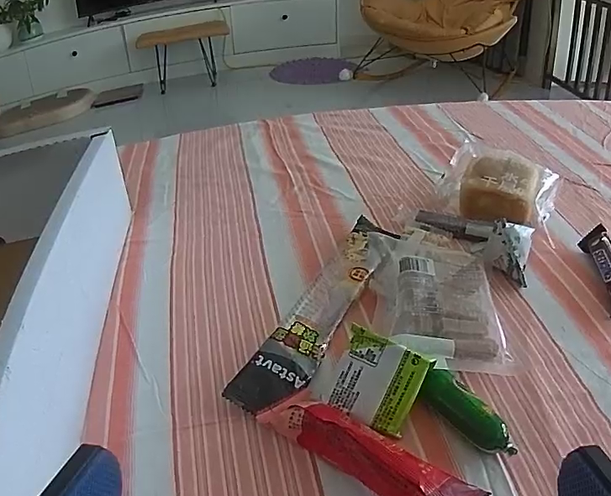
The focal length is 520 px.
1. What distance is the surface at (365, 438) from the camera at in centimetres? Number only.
25.4
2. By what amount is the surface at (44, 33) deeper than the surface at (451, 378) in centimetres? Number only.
226.4
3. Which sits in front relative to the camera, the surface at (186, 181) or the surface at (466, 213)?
surface at (466, 213)
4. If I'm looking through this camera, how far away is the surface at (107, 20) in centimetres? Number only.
257.5
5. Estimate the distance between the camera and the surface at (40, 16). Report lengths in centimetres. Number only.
250.8
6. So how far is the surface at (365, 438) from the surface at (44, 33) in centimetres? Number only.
310.0
